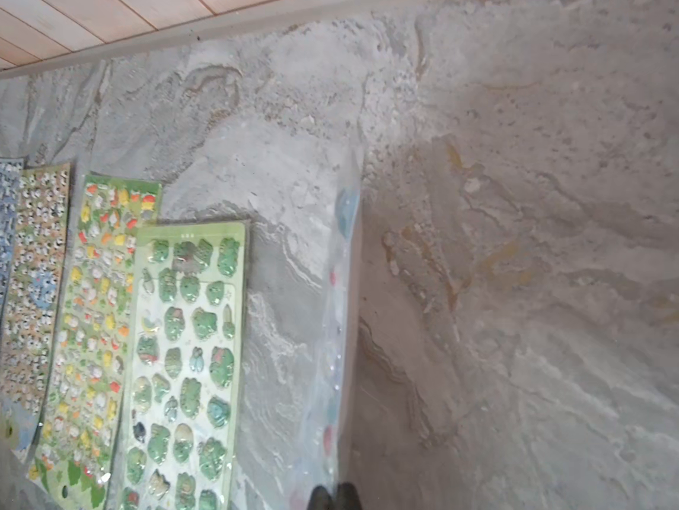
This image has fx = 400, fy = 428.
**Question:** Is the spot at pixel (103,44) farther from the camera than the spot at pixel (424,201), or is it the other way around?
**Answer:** spot at pixel (103,44)

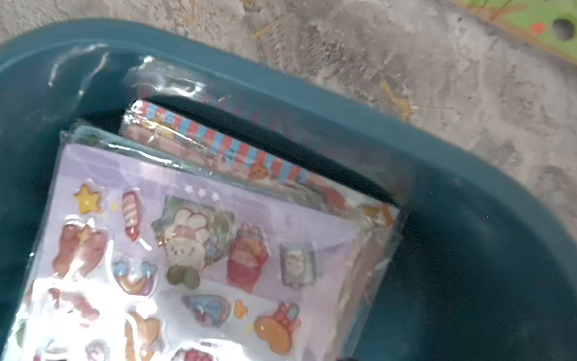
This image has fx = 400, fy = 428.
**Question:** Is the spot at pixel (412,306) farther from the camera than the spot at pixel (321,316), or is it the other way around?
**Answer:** spot at pixel (412,306)

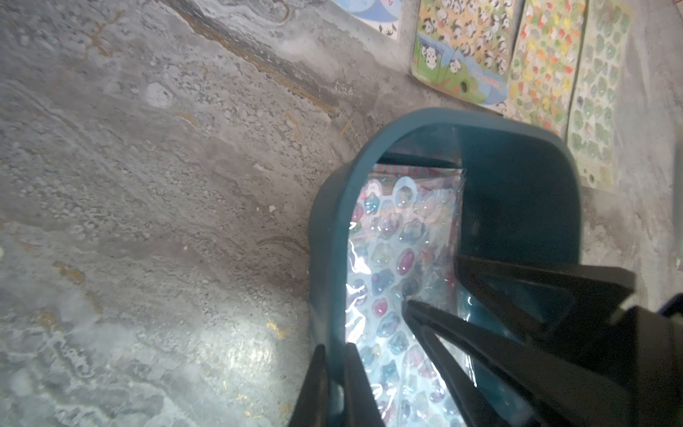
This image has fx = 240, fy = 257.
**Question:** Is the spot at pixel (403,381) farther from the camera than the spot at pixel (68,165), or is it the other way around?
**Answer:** spot at pixel (403,381)

